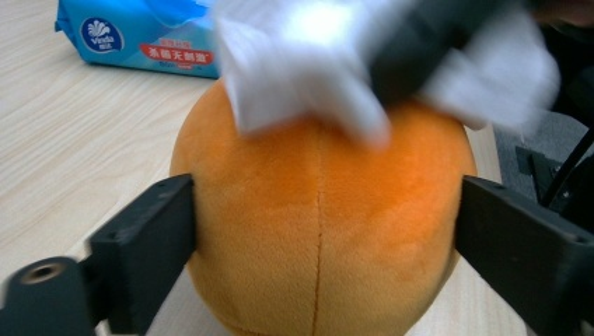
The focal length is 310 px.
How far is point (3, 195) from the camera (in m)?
0.175
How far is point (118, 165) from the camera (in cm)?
19.7
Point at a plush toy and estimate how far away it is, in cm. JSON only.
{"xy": [324, 258], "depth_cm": 6.8}
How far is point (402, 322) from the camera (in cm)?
7.5
